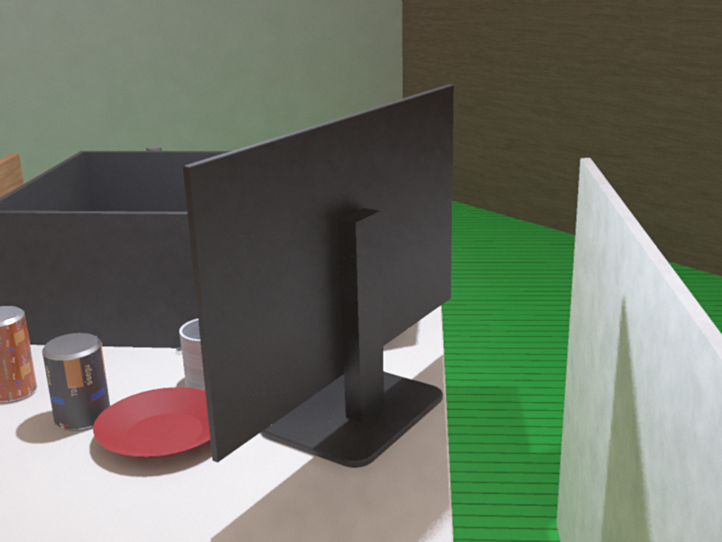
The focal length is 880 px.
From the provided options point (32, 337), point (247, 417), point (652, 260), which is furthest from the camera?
point (32, 337)

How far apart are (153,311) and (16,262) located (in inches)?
8.75

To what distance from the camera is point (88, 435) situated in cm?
113.6

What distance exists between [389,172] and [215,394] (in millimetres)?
381

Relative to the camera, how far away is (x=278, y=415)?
3.340ft

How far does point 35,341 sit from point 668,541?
989 millimetres

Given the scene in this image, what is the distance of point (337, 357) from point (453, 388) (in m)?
1.784

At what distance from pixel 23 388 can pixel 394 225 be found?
0.565m

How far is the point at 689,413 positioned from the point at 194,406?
639 mm

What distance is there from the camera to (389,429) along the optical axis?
3.651ft

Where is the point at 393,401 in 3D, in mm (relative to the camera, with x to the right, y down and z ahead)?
(43, 175, 1179)

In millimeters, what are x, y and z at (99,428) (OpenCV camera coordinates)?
(-331, 200, 1112)

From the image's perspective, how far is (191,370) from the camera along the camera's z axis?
1217 millimetres

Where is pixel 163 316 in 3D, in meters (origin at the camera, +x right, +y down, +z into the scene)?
(-0.304, 0.070, 1.354)

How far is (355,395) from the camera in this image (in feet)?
3.678

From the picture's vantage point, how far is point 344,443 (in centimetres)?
108.4

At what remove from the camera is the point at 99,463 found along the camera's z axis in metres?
1.074

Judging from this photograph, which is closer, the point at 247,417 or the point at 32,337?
the point at 247,417

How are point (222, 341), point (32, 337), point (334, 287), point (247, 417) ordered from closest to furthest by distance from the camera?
point (222, 341)
point (247, 417)
point (334, 287)
point (32, 337)

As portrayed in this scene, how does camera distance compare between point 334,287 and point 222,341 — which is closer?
point 222,341

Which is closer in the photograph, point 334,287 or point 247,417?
point 247,417

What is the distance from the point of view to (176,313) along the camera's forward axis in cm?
134.9

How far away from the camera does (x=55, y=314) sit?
4.502 feet
